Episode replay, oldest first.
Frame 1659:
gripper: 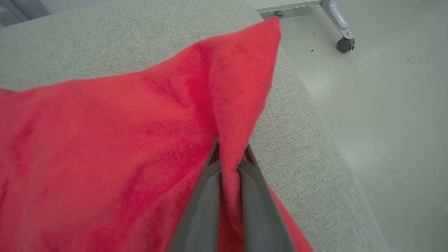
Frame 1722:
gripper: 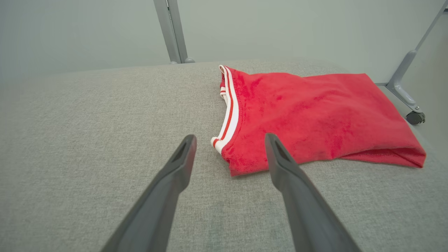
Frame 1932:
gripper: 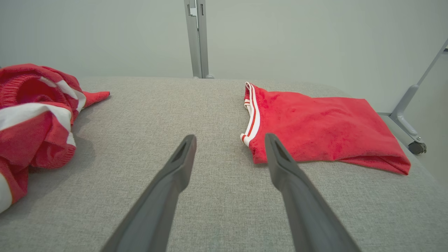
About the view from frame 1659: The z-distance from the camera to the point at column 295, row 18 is 63.5cm.
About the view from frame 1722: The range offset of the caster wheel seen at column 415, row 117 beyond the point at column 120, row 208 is 54.7cm.
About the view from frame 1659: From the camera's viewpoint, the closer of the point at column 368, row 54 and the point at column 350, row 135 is the point at column 350, row 135.
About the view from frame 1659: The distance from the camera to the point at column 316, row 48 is 59.7cm.
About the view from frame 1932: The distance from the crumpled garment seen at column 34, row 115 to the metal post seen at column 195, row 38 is 59.3cm.
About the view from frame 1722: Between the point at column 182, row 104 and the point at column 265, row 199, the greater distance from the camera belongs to the point at column 182, row 104.
